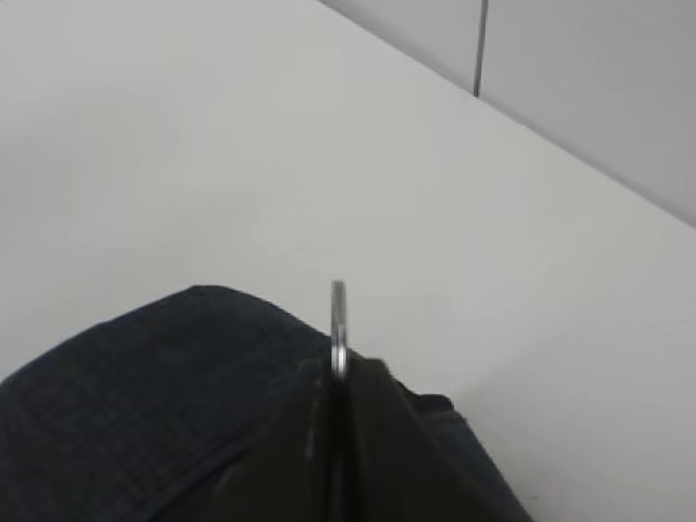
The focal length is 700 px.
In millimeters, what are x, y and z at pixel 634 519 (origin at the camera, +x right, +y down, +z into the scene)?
(124, 113, 307)

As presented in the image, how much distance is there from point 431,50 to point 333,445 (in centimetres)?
46.5

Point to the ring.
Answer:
[339,325]

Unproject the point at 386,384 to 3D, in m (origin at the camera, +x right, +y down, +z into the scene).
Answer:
(0.006, 0.019, 0.105)

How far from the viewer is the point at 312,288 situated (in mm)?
402

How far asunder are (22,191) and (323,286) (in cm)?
22.7

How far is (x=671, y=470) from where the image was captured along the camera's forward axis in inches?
12.56

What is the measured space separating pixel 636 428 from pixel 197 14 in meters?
0.474

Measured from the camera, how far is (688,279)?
38.5 cm

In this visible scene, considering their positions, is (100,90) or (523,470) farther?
(100,90)

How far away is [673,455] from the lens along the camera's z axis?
0.323 meters

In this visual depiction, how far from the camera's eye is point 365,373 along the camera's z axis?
0.109m

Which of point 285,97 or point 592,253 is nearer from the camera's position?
point 592,253

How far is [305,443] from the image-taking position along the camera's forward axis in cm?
8.8

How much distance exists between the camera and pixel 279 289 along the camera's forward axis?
1.326 feet

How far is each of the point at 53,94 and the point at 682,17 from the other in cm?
43.7

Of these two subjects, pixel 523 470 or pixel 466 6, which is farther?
pixel 466 6

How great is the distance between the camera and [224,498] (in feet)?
0.253
